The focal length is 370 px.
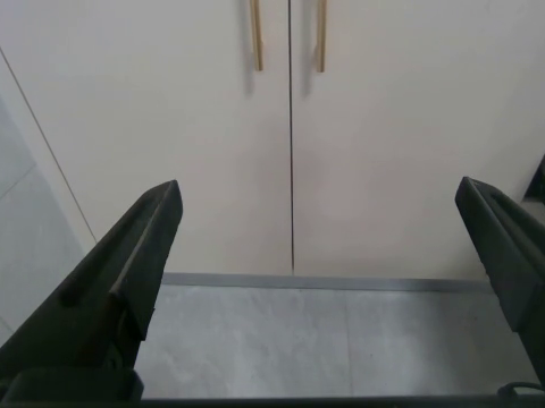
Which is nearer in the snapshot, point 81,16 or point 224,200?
point 81,16

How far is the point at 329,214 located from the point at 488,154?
29.0cm

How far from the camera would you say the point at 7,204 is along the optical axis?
61.6 cm

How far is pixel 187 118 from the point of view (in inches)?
23.39

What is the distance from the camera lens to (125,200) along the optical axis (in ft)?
2.323

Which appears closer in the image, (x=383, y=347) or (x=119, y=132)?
(x=119, y=132)

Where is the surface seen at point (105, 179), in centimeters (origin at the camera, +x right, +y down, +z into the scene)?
(-29.8, -4.3, 68.1)

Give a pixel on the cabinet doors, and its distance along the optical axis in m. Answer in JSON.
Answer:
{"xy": [295, 135], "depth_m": 0.600}

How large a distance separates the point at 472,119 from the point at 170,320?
767 mm

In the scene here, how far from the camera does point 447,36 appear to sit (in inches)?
18.99

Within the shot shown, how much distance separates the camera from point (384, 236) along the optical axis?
2.397ft

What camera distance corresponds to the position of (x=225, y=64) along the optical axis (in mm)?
534

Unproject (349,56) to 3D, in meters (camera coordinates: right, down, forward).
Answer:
(0.107, -0.205, 0.512)

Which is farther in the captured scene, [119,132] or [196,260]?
[196,260]

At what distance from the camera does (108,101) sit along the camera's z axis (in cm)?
58.4

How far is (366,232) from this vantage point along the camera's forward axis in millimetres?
728

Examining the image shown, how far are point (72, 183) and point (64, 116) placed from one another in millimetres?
137

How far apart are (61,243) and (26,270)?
0.091 meters
